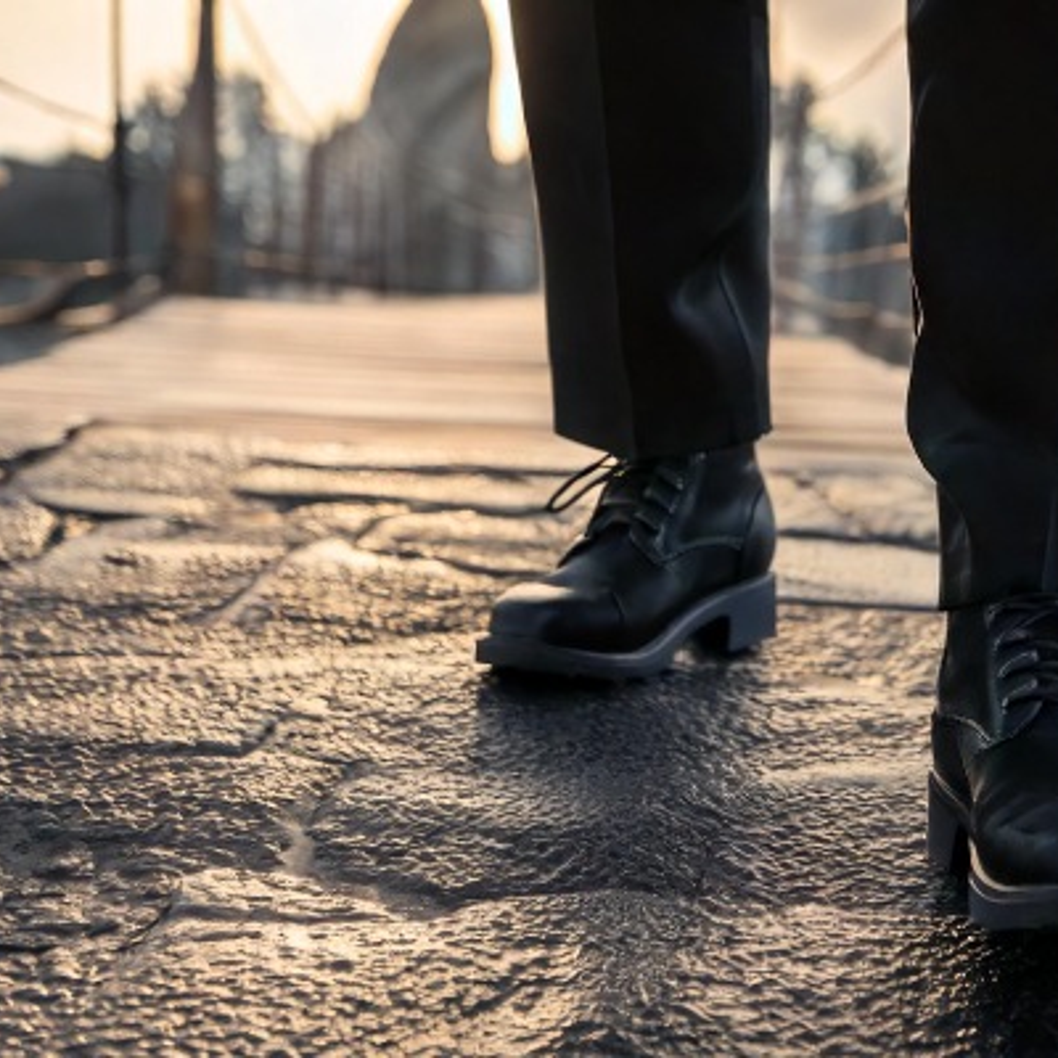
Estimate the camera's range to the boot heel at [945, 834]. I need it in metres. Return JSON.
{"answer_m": 1.087}
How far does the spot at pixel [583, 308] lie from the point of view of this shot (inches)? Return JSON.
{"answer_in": 53.5}
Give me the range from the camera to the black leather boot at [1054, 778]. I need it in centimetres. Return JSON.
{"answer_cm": 102.6}
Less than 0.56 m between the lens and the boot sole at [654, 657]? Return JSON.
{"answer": false}
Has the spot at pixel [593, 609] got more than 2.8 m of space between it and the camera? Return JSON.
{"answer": false}
